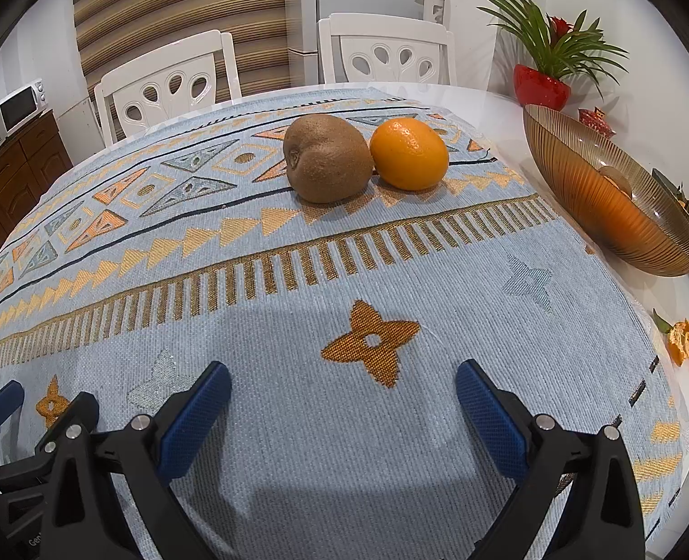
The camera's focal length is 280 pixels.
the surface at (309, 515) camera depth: 2.9in.
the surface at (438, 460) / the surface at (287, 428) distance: 2.4in.
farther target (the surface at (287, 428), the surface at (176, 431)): The surface at (287, 428).
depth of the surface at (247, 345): 4.6in.
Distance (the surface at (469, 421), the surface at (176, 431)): 4.2in.
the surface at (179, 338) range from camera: 4.6in.
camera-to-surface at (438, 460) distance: 3.4in.
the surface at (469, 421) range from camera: 3.7in.
